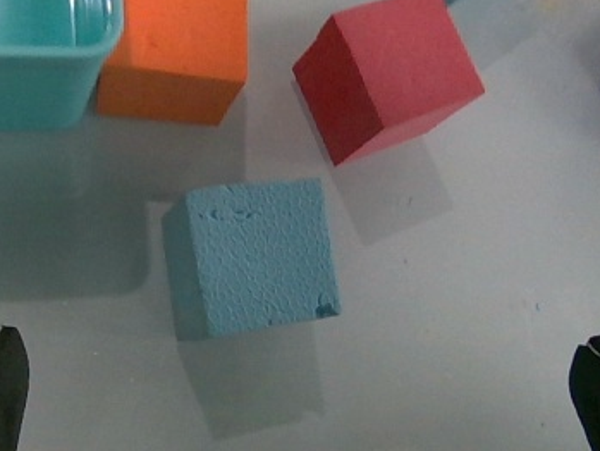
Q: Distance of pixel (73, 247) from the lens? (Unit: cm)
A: Roughly 31.1 centimetres.
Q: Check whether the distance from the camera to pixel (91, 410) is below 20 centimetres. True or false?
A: False.
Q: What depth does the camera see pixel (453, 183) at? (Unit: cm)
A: Roughly 38.9 centimetres.
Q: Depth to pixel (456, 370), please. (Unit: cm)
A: Roughly 36.2 centimetres.
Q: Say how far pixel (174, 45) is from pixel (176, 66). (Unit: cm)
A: Roughly 1.0 centimetres.
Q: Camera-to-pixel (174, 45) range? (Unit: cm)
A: Roughly 28.4 centimetres.
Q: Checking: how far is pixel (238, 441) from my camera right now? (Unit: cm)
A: Roughly 31.7 centimetres.
